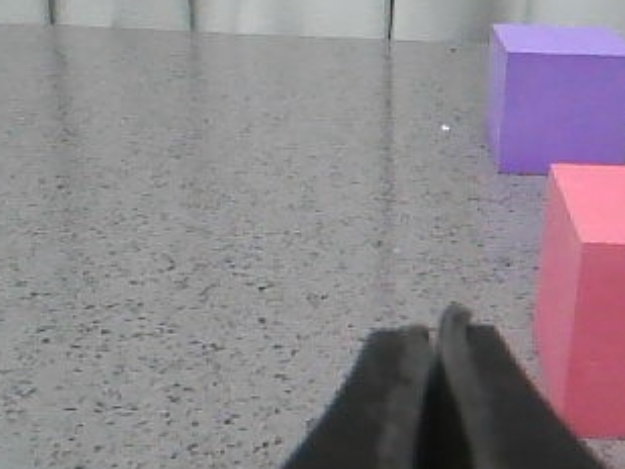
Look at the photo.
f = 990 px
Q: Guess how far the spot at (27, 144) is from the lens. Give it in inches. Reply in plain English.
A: Roughly 20 inches from the viewpoint.
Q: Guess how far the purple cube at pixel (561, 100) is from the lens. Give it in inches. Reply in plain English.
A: Roughly 18 inches from the viewpoint.
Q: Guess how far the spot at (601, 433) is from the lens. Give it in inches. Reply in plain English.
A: Roughly 11 inches from the viewpoint.
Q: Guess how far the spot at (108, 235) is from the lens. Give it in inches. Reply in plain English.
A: Roughly 16 inches from the viewpoint.
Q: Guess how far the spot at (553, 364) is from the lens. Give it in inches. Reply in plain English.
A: Roughly 11 inches from the viewpoint.
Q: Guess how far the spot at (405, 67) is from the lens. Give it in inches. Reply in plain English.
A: Roughly 25 inches from the viewpoint.
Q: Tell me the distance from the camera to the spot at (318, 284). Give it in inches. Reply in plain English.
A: Roughly 14 inches from the viewpoint.
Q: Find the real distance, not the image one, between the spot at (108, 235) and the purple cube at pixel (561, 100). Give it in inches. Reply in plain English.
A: The distance is about 8 inches.
